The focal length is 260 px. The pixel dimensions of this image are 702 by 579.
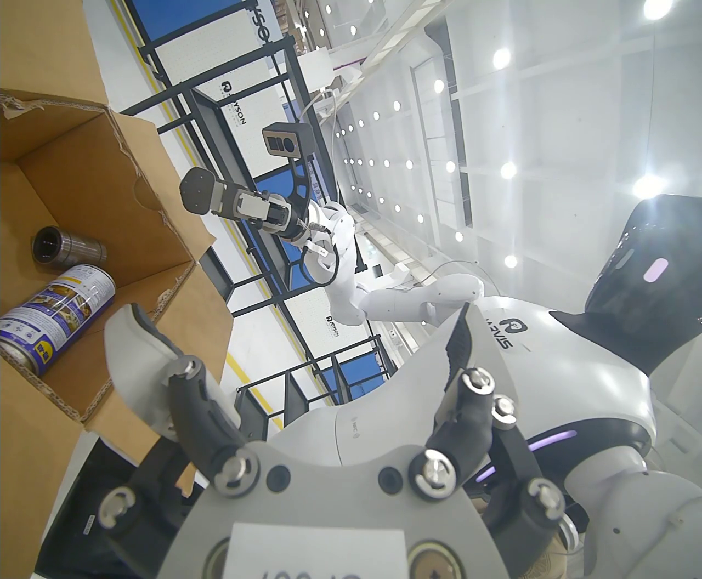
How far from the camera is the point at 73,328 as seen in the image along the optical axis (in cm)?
27.3

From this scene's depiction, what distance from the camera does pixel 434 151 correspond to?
5.627 meters

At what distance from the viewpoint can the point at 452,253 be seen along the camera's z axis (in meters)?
6.386

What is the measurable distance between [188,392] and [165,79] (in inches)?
131.87

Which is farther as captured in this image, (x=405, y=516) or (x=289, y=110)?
(x=289, y=110)

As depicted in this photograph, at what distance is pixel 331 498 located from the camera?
0.171 ft

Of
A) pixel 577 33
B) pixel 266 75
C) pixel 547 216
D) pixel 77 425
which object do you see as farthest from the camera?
pixel 547 216

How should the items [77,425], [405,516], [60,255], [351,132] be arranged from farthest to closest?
[351,132] → [60,255] → [77,425] → [405,516]

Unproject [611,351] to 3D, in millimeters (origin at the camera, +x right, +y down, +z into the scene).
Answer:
(401, 82, 352)

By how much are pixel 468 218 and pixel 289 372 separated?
5.615 meters

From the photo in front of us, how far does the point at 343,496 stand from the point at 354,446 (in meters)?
0.437

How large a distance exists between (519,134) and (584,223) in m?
1.861

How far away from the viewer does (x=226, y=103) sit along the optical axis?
1.059 metres

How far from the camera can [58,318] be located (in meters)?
0.258

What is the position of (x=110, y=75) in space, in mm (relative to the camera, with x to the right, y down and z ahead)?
(-1562, -1522, 1641)

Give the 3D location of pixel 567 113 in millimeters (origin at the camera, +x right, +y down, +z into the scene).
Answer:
(3534, -2748, 3655)

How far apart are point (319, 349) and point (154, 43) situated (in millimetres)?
3803

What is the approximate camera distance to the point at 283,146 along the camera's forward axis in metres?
0.339

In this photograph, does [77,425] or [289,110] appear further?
[289,110]

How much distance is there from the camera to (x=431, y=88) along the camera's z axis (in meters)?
5.060

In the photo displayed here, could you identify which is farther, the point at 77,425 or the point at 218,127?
the point at 218,127

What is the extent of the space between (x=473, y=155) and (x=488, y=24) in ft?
6.812

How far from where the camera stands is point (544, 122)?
3.939 m
